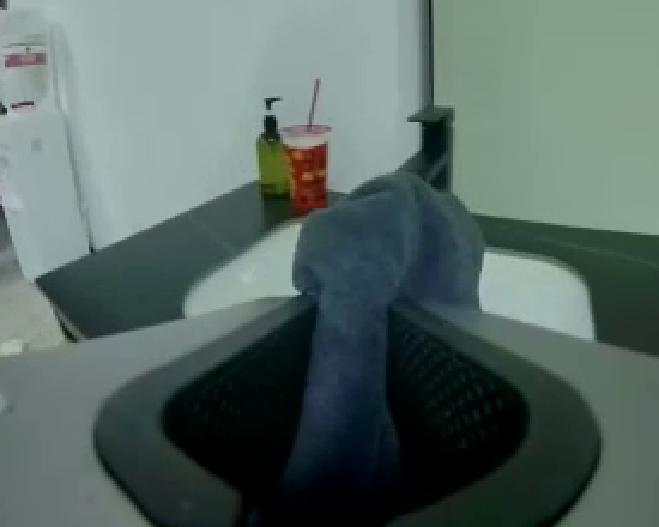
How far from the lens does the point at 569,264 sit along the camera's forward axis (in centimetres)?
42.2

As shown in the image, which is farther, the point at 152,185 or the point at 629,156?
the point at 152,185

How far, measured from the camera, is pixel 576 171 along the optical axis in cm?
61.7

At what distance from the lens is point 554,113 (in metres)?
0.579

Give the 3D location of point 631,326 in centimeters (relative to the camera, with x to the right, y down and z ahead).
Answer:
(29.9, 8.9, 31.7)

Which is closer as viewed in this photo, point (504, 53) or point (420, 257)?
point (420, 257)

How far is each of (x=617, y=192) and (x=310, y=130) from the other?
62.1cm

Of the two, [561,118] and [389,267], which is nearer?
[389,267]

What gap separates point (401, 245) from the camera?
0.112 metres

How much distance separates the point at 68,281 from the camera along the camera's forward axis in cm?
43.8

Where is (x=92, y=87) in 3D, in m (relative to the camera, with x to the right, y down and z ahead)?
(-0.938, -0.597, 1.142)

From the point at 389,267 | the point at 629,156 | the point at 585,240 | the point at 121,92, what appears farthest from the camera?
the point at 121,92

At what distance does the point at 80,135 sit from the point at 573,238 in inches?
68.66

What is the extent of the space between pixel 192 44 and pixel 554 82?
87.2 centimetres

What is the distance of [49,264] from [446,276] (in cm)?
191.8

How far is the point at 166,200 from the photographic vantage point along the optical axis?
1.151 m

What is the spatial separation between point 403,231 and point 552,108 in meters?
0.676

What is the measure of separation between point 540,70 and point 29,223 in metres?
1.915

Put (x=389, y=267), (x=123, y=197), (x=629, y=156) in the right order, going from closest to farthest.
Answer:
1. (x=389, y=267)
2. (x=629, y=156)
3. (x=123, y=197)

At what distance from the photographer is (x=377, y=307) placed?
0.364 ft

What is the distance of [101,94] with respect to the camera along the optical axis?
111.8 cm

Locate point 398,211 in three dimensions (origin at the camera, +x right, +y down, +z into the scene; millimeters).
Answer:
(22, -15, 112)

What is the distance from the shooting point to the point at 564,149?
60.7cm
